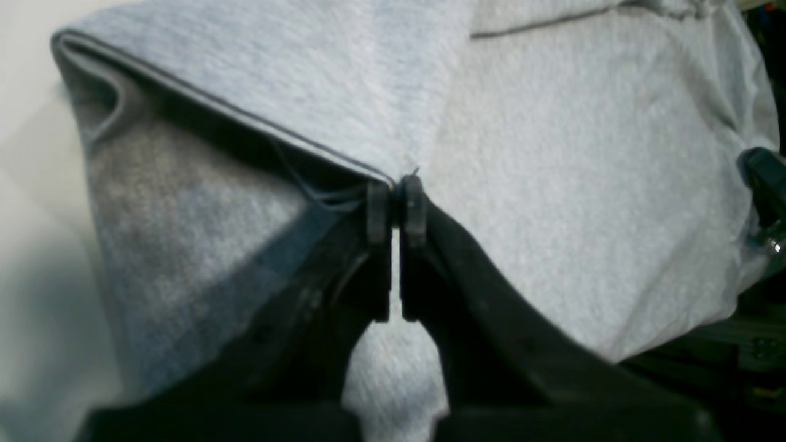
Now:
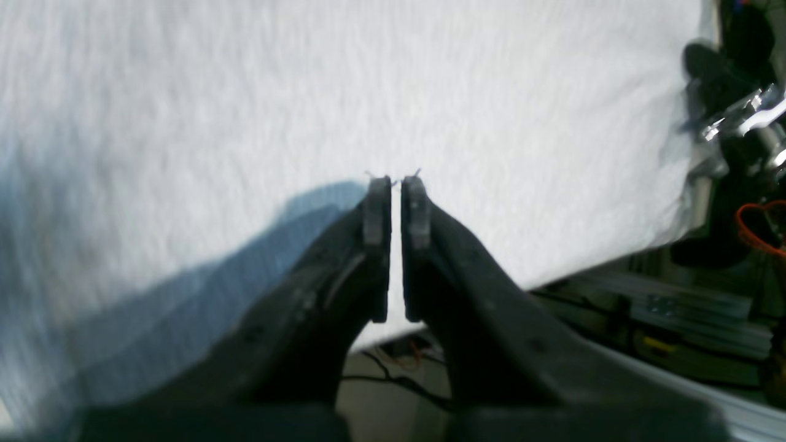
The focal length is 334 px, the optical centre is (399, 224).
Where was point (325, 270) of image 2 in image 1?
on the gripper
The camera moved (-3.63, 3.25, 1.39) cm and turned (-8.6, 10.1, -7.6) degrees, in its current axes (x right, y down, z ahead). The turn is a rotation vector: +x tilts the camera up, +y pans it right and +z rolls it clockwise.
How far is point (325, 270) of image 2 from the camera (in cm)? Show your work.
Match in image 1: it moves with the camera, so can't triangulate
Estimated depth ≈ 7.8 cm
